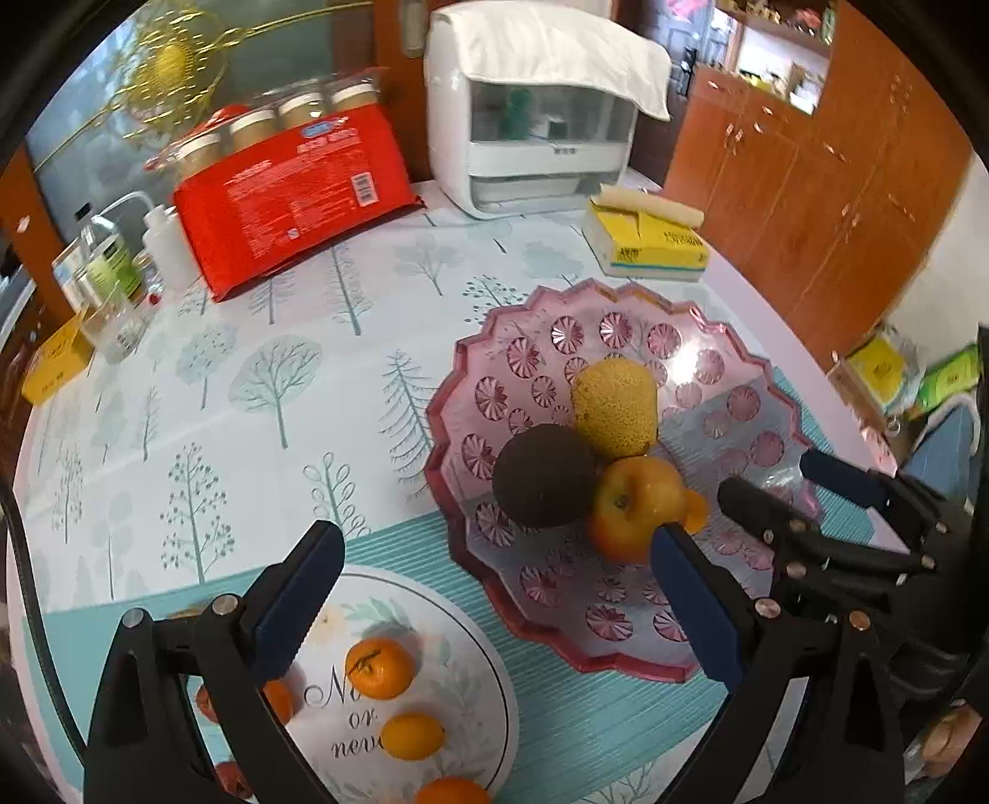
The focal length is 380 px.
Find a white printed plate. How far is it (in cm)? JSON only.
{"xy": [458, 693], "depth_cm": 18.8}
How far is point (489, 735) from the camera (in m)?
0.173
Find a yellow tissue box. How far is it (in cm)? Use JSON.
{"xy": [649, 242], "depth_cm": 35.9}
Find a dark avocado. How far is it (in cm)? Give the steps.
Position in the image: (544, 477)
Opposite edges: (529, 528), (561, 425)
Span in pixels = √((561 - 529)² + (528 - 425)²) = 108 px
True span ≈ 5.8 cm
Depth = focal length · true span / span in pixels = 380 · 5.8 / 108 = 20.4 cm
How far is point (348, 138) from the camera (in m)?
0.330
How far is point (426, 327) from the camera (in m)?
0.339
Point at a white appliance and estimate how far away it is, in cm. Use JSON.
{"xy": [532, 118], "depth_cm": 34.0}
